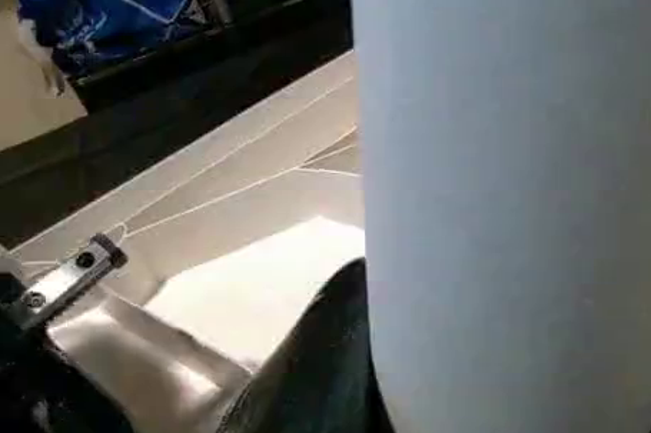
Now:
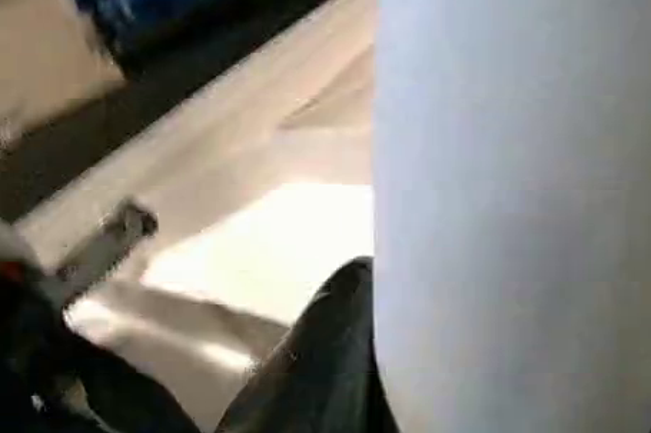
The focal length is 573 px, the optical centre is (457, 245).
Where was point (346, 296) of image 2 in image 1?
on the gripper
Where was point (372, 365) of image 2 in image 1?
on the gripper
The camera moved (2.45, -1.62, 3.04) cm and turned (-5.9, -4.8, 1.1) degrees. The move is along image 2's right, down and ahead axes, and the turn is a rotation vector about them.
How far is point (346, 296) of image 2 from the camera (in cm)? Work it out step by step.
In image 1: it moves with the camera, so can't triangulate
Depth ~ 8.3 cm
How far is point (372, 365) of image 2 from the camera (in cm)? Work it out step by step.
In image 1: it moves with the camera, so can't triangulate
Depth ~ 7.8 cm
